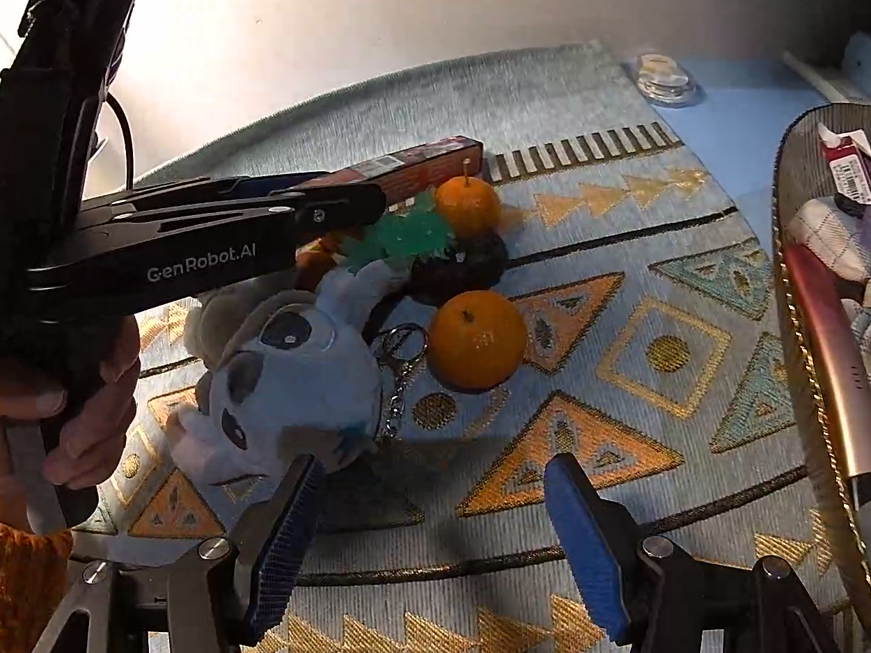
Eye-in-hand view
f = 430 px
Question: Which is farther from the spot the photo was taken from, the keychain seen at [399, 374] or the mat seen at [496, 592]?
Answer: the keychain

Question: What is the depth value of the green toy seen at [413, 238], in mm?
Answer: 183 millimetres

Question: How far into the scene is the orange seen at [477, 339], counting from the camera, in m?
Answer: 0.152 metres

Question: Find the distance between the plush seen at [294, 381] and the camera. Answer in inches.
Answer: 5.6 inches

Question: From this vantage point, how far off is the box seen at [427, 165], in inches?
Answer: 7.6 inches

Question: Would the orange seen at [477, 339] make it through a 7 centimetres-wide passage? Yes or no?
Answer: yes

